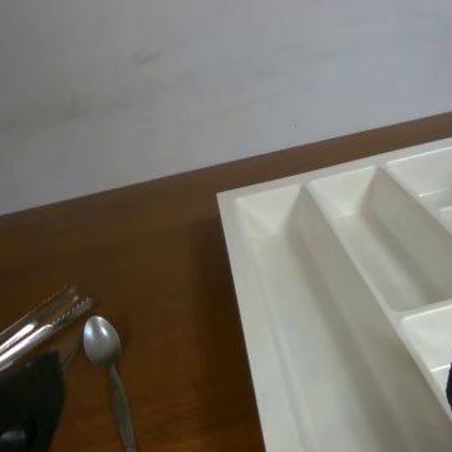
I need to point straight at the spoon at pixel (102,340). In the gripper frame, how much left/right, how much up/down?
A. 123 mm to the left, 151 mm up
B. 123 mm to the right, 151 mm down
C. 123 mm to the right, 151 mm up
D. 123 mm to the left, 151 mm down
D
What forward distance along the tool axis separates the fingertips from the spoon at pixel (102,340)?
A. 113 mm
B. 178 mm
B
